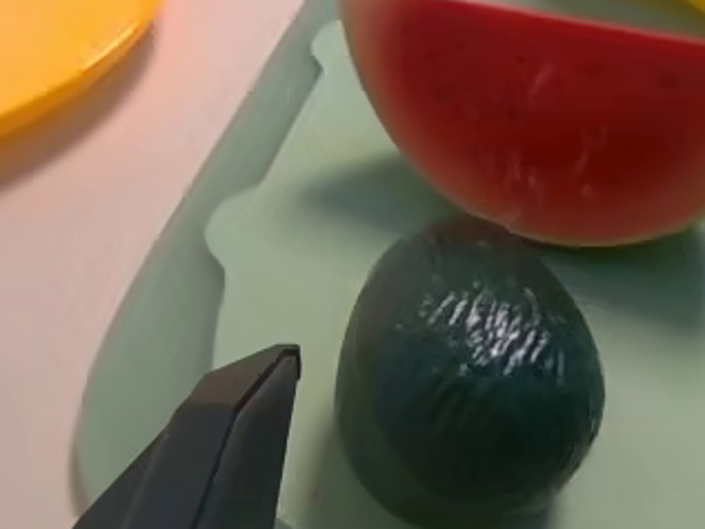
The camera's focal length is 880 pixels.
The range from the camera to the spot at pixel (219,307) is 25 cm.
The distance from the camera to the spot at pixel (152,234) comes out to 27 cm.
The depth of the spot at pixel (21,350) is 25 cm.
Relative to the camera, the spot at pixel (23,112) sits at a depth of 29 cm.
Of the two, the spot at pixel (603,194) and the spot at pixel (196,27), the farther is the spot at pixel (196,27).
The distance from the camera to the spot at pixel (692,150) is 20 cm.
